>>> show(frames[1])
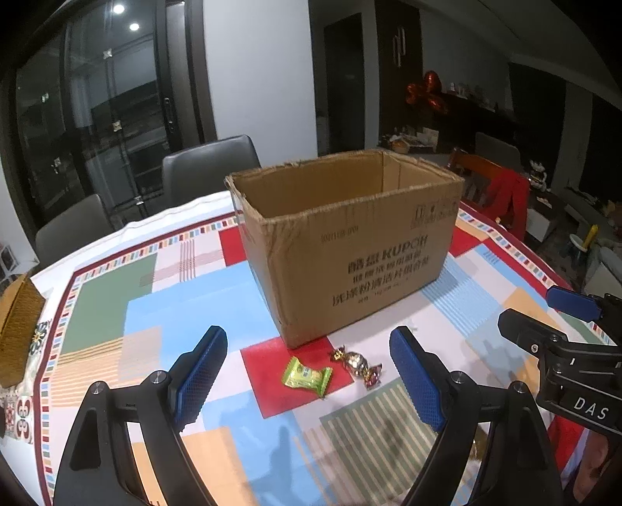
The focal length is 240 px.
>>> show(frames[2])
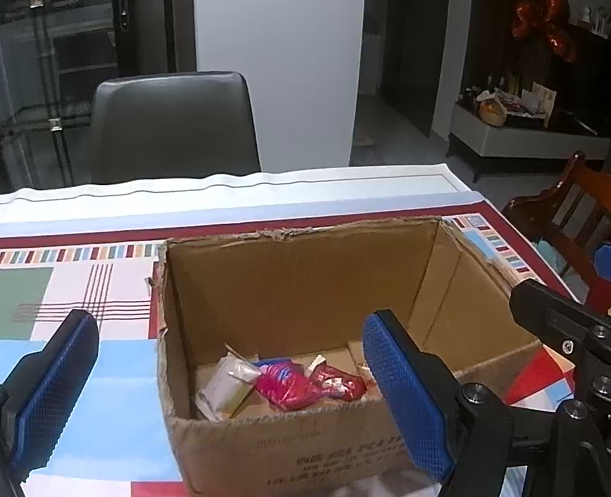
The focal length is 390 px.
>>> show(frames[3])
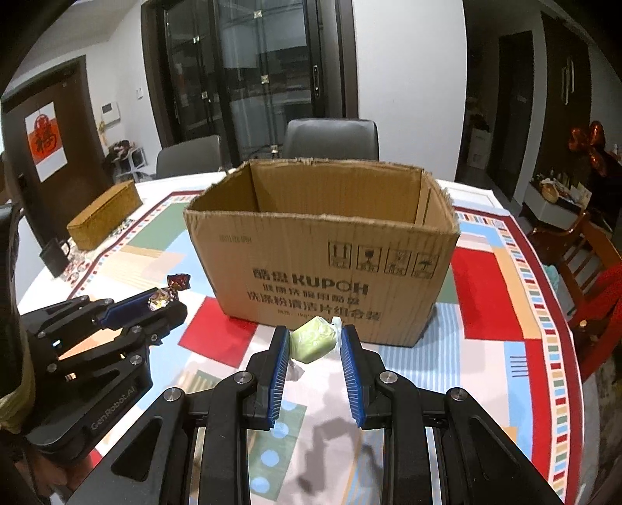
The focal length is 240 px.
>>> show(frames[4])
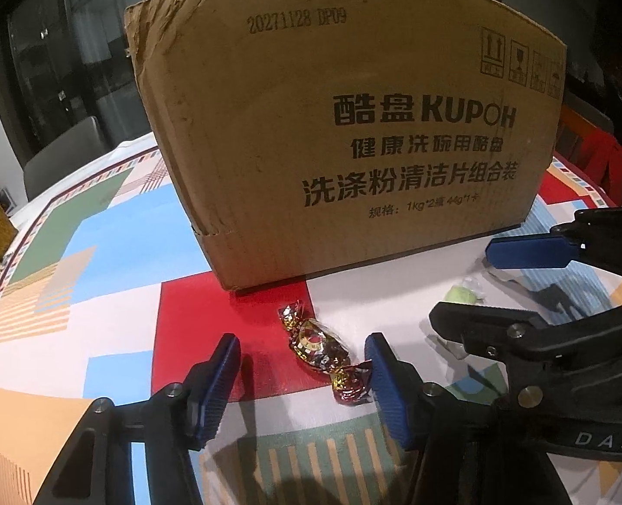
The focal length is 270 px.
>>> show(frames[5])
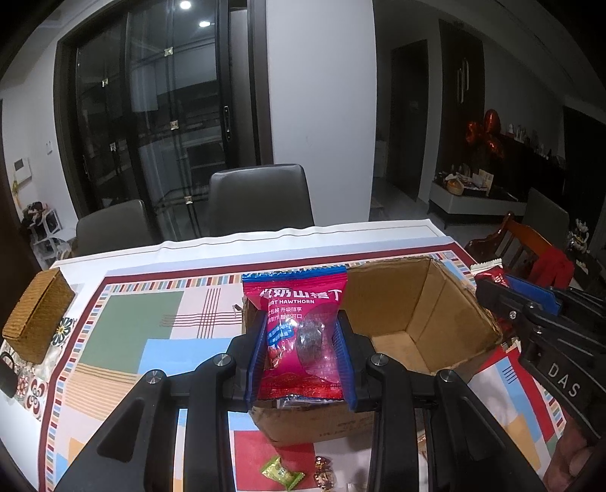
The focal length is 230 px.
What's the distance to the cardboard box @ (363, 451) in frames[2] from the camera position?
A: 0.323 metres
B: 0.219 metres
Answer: B
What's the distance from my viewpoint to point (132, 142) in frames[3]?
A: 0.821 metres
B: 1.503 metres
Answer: B
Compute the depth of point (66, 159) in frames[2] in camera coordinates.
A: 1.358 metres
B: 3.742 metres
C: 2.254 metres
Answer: A
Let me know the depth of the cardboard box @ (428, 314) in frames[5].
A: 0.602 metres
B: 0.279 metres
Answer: B
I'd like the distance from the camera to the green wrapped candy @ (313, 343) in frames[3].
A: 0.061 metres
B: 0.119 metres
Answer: B
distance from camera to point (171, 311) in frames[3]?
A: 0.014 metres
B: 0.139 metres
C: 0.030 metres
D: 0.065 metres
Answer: B
